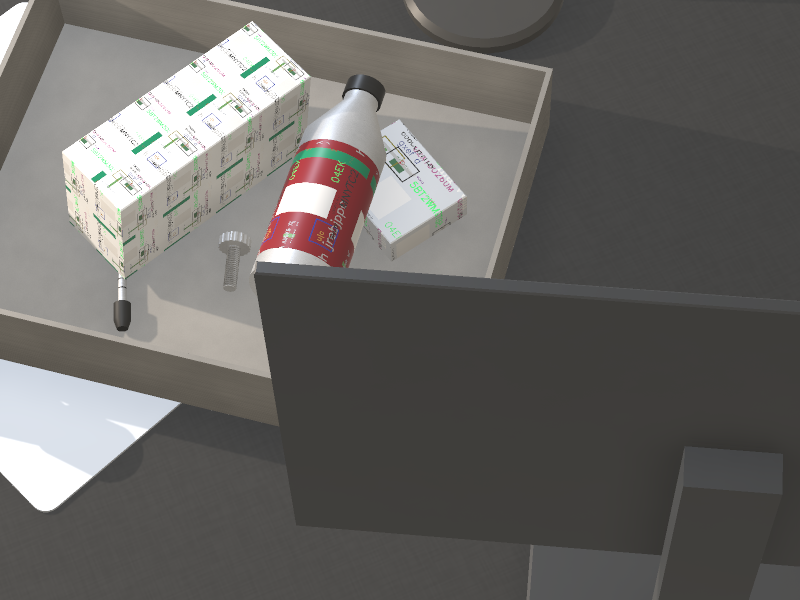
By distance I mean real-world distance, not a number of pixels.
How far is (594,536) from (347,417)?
20.5cm

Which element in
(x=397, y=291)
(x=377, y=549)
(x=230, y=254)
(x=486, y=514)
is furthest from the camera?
(x=230, y=254)

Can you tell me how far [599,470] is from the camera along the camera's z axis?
1245 millimetres

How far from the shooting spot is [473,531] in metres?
1.341

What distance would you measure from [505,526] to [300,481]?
0.133m

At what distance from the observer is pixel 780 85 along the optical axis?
166.0 centimetres

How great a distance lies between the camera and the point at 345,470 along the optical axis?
1.280 meters

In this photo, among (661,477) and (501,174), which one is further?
(501,174)

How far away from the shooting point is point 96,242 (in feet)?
5.138

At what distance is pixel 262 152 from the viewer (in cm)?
158.3

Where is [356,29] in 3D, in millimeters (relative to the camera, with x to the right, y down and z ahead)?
(-33, -203, 1601)

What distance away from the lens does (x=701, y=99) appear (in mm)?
1655

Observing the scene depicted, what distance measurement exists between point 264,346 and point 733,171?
0.383 metres

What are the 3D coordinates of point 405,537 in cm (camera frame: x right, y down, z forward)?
(0.4, 16.5, 148.1)

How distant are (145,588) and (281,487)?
0.389 ft

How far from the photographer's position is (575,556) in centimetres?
146.0

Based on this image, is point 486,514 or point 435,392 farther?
point 486,514
